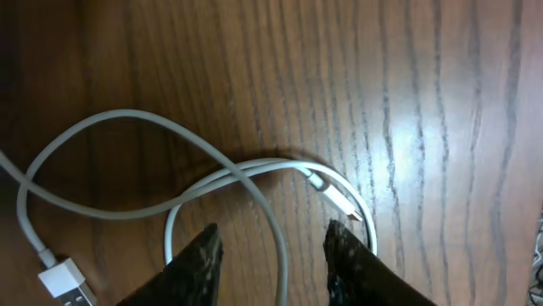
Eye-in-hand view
Q1. Which way along the left-right axis of the frame is the small plug located at (340,202) from the hand?
A1. right

Q2. Going from the broad plug located at (64,280) to the small plug located at (340,202), what are the camera-frame left/right, up/down and forward/back distances?
A2. 12.8 centimeters right, 3.6 centimeters up and 0.2 centimeters forward

